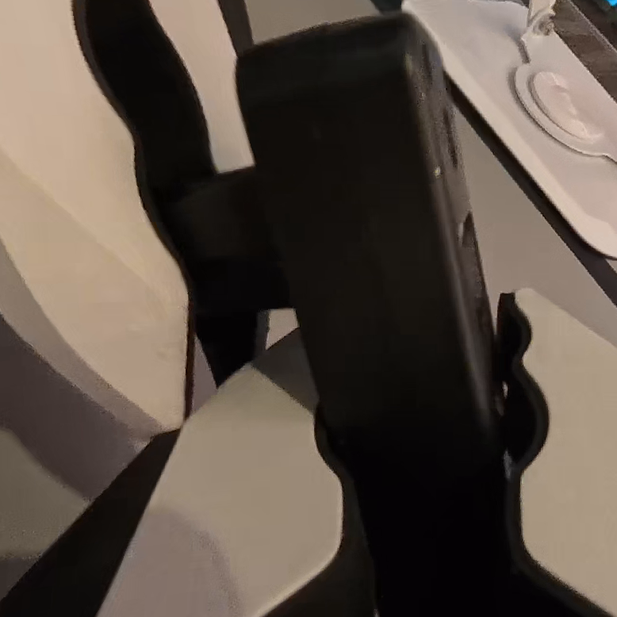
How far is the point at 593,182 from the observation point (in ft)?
1.300

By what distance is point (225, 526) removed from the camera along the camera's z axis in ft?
0.264

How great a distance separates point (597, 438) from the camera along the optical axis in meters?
0.084

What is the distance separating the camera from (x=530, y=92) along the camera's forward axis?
1.373ft

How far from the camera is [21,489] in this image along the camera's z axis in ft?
0.635

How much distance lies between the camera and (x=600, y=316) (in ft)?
1.068

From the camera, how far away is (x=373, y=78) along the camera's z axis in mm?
75

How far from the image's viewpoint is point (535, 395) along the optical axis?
0.310ft
